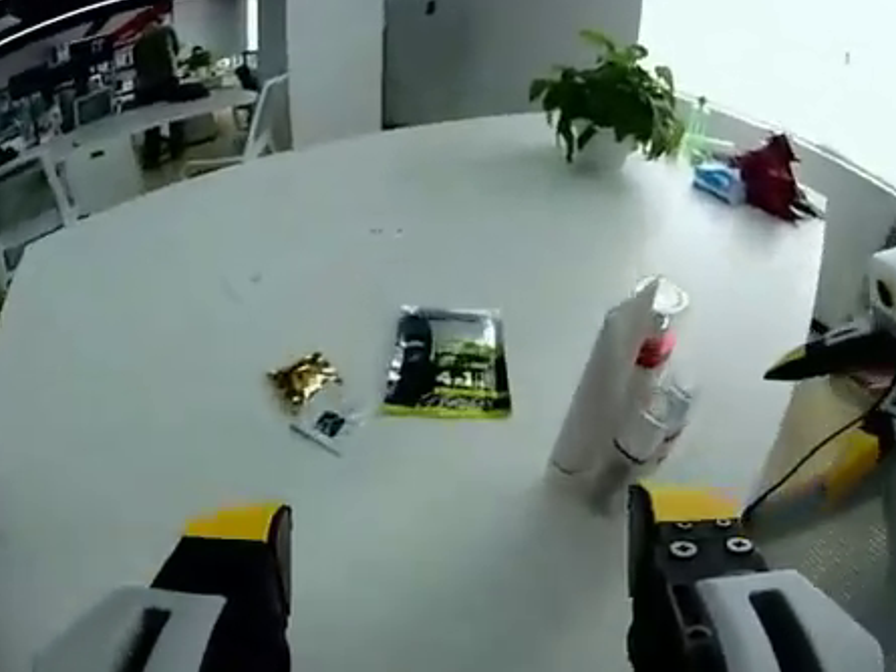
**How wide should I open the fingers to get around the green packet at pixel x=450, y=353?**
11.7 centimetres.

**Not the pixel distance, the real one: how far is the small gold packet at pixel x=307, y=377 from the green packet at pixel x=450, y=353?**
14.9 centimetres.

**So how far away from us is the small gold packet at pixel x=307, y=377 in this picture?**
40.5 centimetres.

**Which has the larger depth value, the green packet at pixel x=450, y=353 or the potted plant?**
The potted plant.

